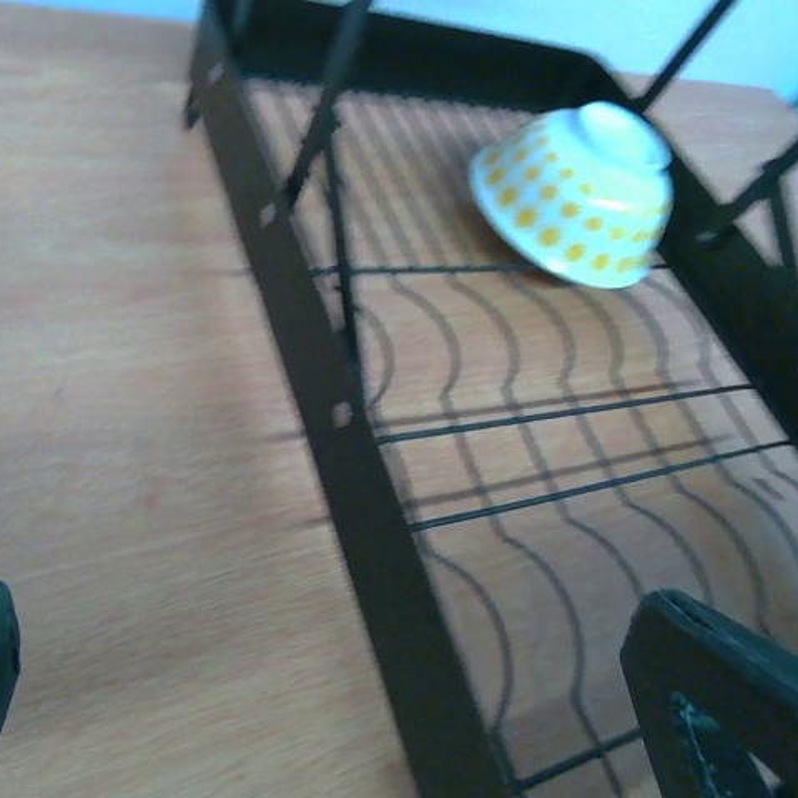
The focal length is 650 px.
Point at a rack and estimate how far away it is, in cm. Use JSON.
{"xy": [692, 472], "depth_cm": 33.1}
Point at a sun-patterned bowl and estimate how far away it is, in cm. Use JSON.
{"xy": [574, 190], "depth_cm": 34.0}
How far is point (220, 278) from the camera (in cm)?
31.0
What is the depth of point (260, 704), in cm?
21.5
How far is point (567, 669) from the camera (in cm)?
25.5
